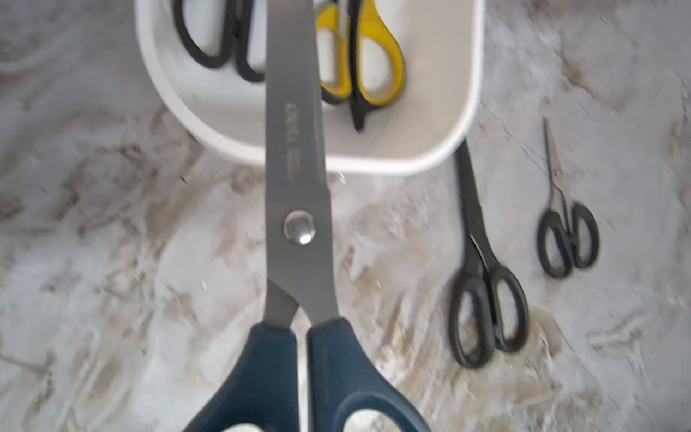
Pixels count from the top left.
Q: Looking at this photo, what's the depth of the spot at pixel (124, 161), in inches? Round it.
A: 8in
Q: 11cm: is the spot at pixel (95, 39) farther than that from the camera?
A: yes
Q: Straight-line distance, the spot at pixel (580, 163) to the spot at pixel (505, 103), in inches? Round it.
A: 3in
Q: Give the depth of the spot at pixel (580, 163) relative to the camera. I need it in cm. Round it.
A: 32cm
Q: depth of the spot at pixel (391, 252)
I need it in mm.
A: 251mm
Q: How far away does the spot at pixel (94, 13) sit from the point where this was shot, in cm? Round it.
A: 19cm
